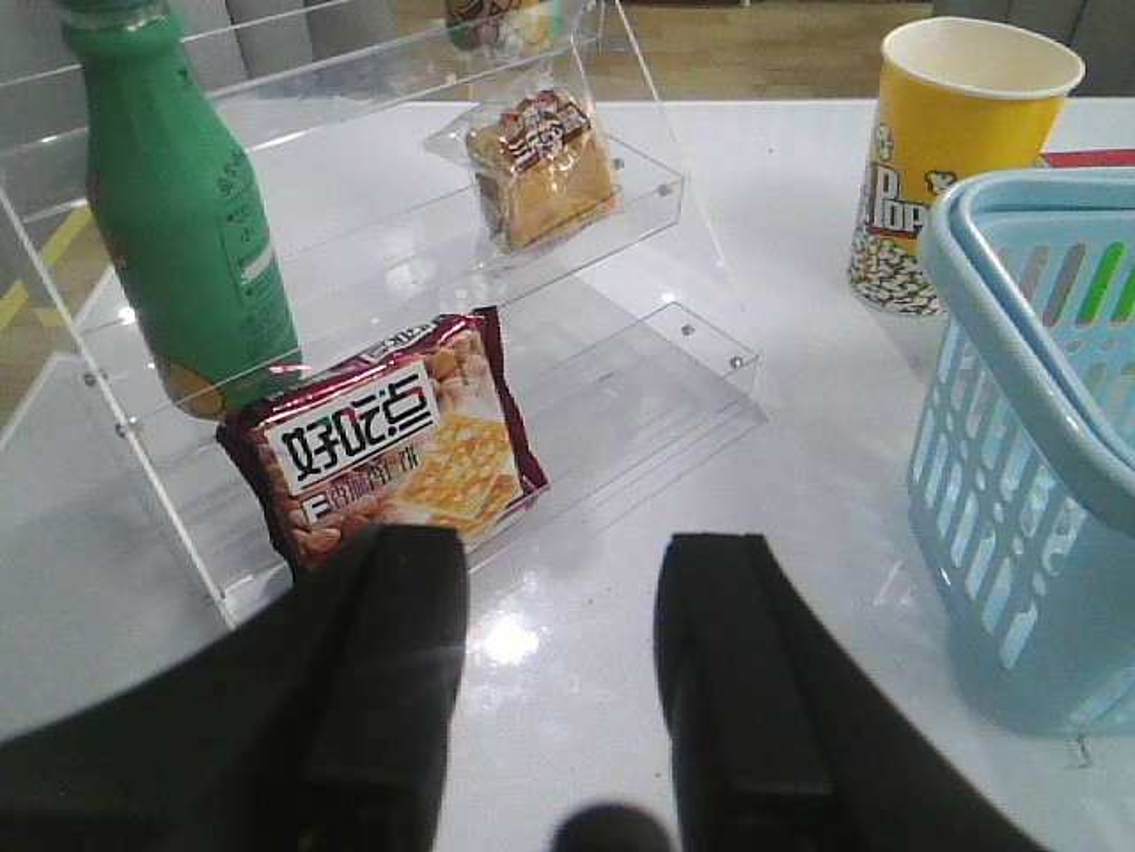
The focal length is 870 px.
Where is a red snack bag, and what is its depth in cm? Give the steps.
Position in the image: (403, 433)
Edge pixels: (267, 521), (513, 403)
Size in the image = √((513 − 267)² + (521 − 403)²) = 273 px
Physical size ≈ 13.6 cm
Depth = focal length × physical size ÷ size in the image = 870 × 13.6 ÷ 273 = 43.3 cm
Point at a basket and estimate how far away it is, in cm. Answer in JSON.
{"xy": [1041, 430], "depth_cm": 30.8}
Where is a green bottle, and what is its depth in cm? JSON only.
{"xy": [171, 181], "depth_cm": 34.0}
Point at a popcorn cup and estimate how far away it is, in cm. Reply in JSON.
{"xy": [970, 89], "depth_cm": 51.1}
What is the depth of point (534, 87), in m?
0.488
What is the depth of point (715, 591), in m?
0.100
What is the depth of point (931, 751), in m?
0.076
